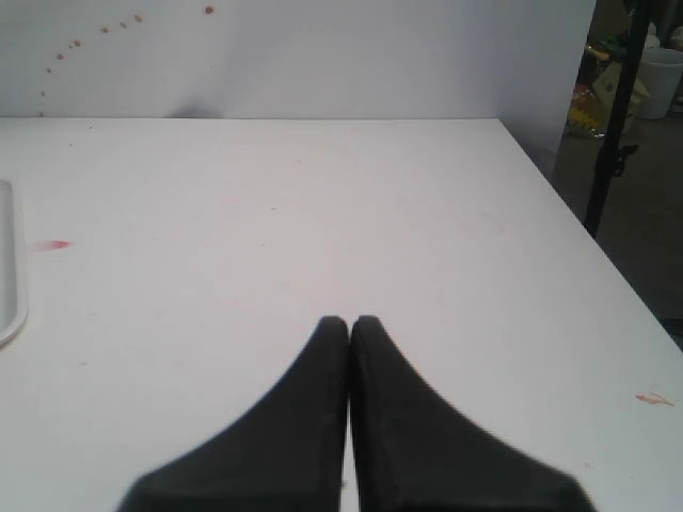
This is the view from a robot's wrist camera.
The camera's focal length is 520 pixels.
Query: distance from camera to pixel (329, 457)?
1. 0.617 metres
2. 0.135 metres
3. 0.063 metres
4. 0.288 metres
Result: 3
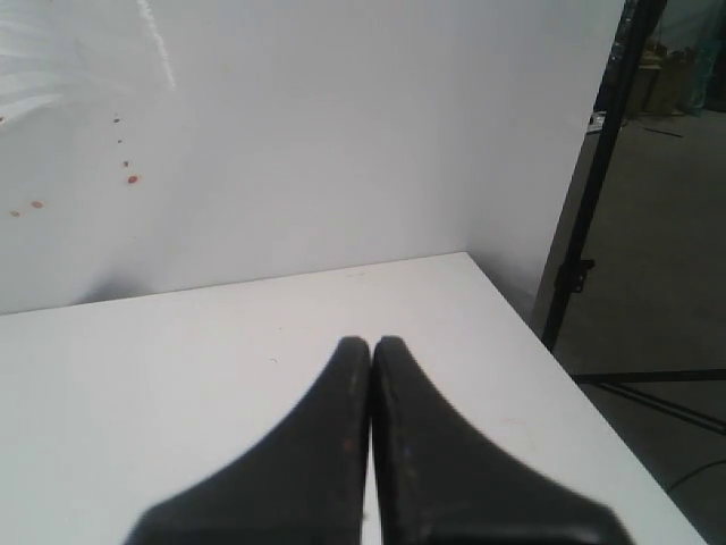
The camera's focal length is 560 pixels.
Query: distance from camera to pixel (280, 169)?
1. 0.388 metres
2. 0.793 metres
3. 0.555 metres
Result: 3
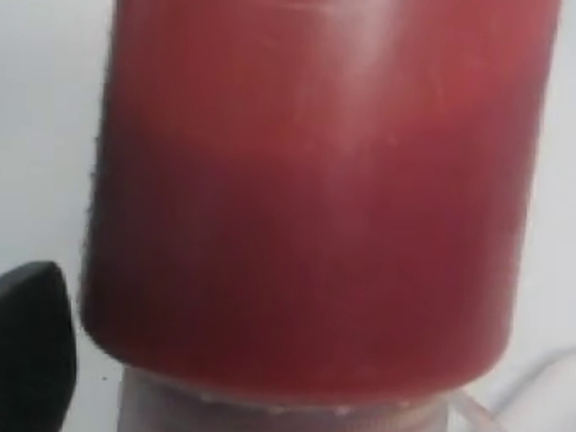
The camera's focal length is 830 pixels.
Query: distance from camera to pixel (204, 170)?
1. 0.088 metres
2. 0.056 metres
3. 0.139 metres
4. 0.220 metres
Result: 1
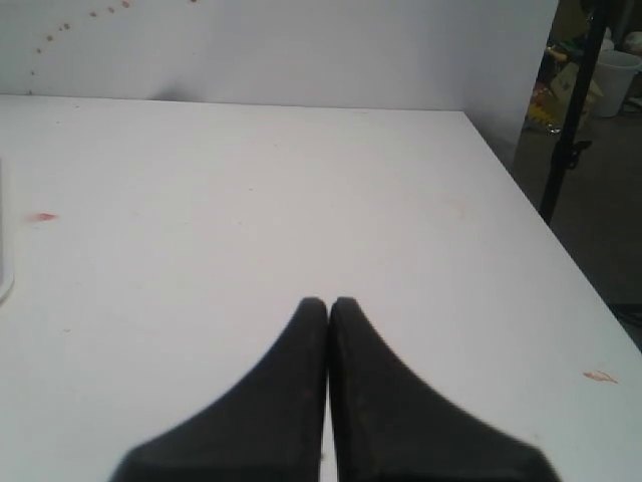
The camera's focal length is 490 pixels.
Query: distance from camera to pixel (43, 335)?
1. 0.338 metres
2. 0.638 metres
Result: 1
